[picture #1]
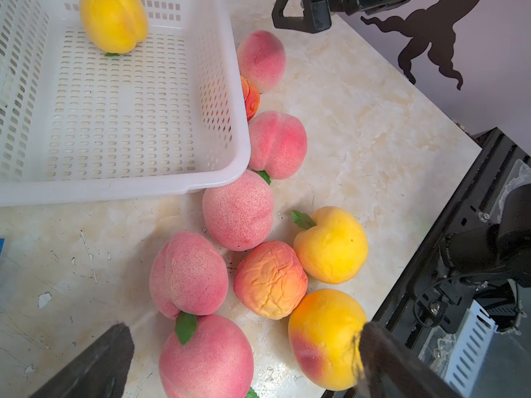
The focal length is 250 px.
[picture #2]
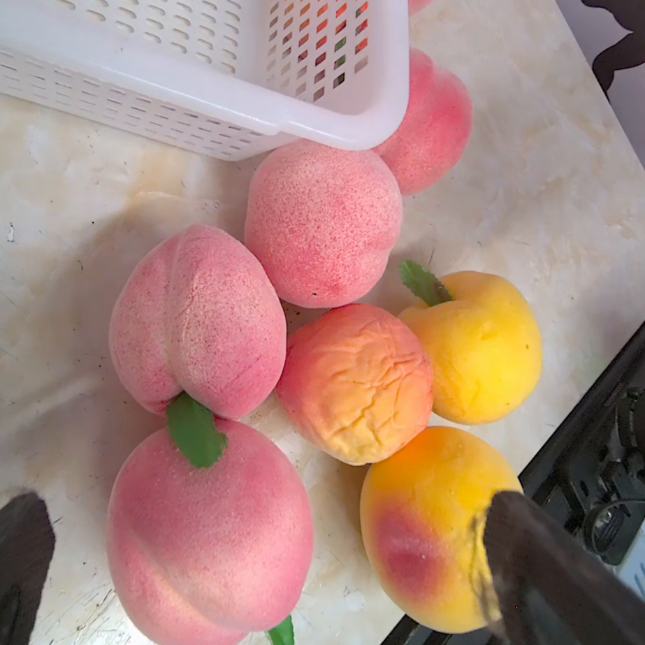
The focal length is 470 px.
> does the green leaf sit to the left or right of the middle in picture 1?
Left.
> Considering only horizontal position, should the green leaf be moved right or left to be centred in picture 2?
Right.
